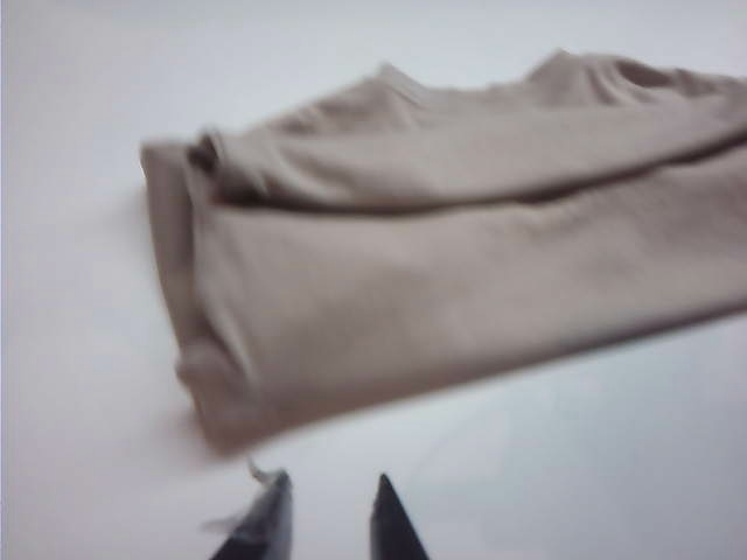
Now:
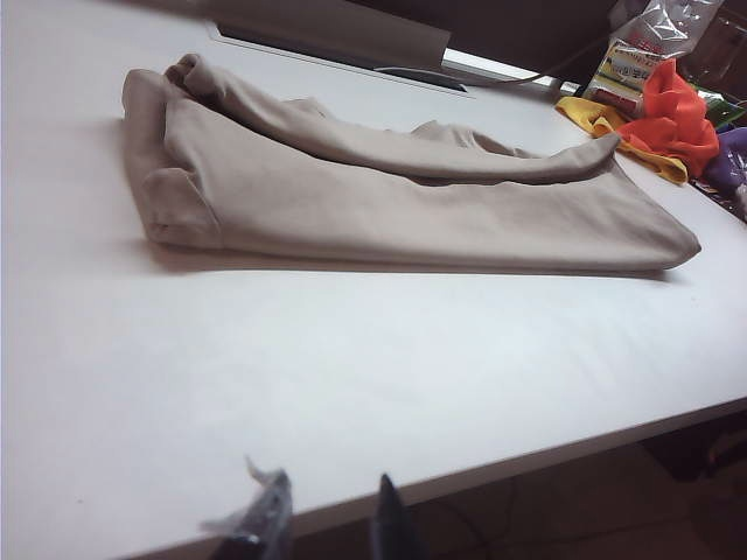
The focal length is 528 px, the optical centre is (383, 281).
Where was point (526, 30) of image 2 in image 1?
out of view
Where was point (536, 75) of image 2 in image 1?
out of view
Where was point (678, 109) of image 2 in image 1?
out of view
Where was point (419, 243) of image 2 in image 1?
[530, 334]
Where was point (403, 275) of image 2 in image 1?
[507, 388]
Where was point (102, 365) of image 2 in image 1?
out of view
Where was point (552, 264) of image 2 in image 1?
[716, 311]
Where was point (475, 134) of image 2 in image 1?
[621, 64]
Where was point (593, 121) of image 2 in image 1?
out of view
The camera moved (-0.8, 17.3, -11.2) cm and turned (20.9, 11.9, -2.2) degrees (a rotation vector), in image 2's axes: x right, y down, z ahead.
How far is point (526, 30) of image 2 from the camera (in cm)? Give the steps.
Same point in image 1: out of view, so can't triangulate
Depth: about 86.8 cm
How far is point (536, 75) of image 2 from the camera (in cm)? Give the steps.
Same point in image 1: out of view, so can't triangulate
Depth: about 93.6 cm
